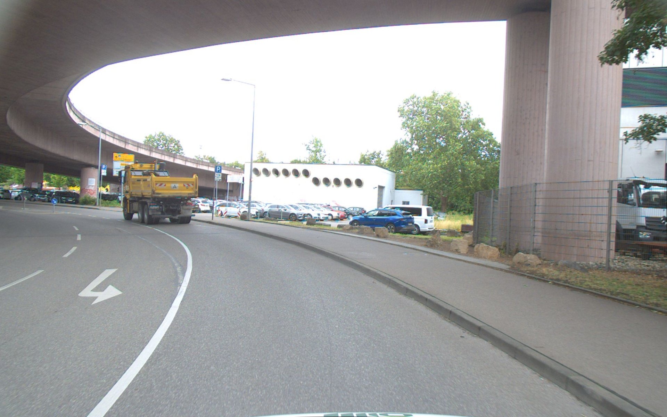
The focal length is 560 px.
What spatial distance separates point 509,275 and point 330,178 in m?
64.6

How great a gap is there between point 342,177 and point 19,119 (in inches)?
1518

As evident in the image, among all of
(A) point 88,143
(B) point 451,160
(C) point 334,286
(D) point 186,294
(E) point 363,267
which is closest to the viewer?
(D) point 186,294

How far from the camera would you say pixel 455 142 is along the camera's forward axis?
79.8 meters

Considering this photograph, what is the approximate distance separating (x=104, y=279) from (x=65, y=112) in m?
43.8

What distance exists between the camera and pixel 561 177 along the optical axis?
1571 cm

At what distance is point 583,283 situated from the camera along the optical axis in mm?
9936

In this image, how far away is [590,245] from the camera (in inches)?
605

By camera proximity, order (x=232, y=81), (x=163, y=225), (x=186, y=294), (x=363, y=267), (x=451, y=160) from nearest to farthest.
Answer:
(x=186, y=294) → (x=363, y=267) → (x=163, y=225) → (x=232, y=81) → (x=451, y=160)

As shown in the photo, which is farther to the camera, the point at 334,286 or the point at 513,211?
the point at 513,211

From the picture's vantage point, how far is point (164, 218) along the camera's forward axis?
30.4 metres

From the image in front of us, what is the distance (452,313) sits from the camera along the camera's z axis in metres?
7.71

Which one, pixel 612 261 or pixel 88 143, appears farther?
pixel 88 143

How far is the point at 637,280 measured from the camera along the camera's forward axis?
36.8ft

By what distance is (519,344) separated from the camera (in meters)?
5.82

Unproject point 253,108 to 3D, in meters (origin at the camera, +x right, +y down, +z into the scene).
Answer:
(-5.40, -5.87, 35.61)

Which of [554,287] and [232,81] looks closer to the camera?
[554,287]

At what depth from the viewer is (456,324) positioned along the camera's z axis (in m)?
7.18

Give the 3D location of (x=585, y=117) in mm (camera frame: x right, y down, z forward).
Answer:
(6804, -2300, 15477)

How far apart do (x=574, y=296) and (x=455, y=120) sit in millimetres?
71688

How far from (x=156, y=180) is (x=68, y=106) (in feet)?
81.4

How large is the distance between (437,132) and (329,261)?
6750 centimetres

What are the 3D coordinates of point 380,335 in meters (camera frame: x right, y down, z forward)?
(0.49, 1.46, 6.59)
